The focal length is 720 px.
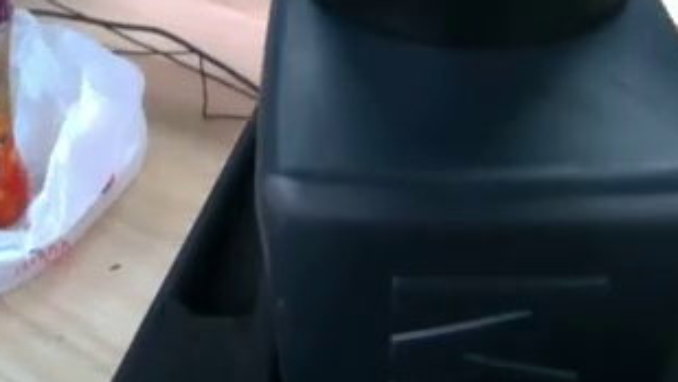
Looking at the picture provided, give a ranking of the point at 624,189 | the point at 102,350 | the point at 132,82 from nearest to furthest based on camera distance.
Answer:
the point at 624,189 < the point at 102,350 < the point at 132,82

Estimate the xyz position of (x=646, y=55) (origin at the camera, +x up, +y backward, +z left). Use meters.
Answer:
(0.012, -0.061, -0.027)

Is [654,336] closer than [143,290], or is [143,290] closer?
[654,336]

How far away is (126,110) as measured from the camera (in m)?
0.45

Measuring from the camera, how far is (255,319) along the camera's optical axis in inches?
3.25

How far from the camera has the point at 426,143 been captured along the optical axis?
0.06 m

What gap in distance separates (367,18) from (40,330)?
1.151 ft

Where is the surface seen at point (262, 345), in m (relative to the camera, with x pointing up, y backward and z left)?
(-0.016, -0.080, 0.008)

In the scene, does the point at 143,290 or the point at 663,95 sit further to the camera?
the point at 143,290

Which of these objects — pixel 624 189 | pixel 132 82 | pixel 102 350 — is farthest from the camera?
pixel 132 82

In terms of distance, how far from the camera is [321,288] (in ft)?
0.19

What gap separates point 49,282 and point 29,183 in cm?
8.1

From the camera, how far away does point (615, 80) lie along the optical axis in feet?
0.20

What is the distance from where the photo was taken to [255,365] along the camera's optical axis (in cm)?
7.8

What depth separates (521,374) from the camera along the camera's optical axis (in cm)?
6.6

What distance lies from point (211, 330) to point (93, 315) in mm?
326

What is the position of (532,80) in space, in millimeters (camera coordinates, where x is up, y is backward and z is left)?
(9, -60, -16)

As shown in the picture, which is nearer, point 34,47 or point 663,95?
point 663,95

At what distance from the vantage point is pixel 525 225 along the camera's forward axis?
5.4 centimetres

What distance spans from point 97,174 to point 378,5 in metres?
0.38

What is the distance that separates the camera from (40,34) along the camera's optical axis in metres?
0.52

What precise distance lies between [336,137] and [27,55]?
50.4 cm

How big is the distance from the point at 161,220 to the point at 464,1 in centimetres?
43.6
